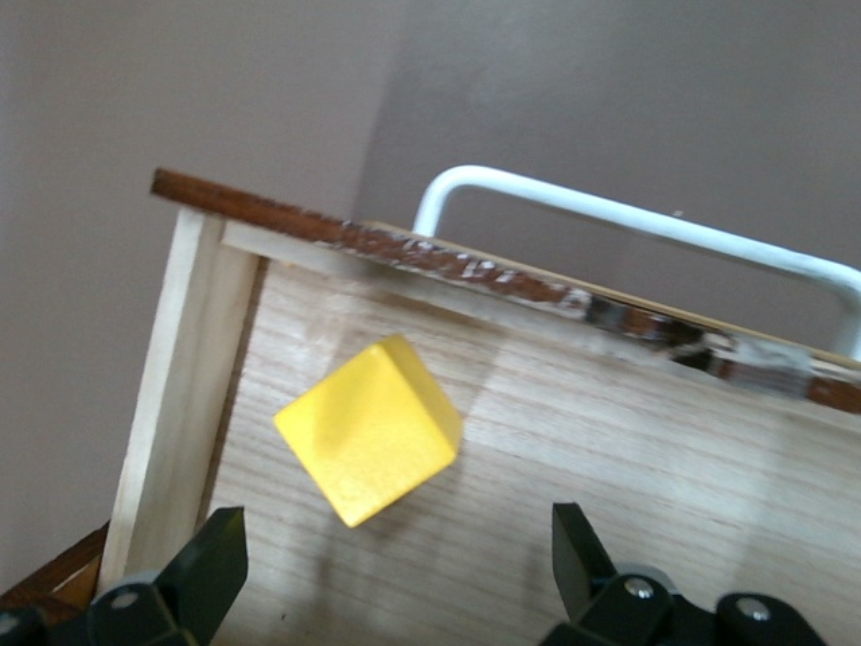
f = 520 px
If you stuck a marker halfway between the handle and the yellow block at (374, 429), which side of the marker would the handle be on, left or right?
Right
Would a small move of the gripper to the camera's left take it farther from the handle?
Yes
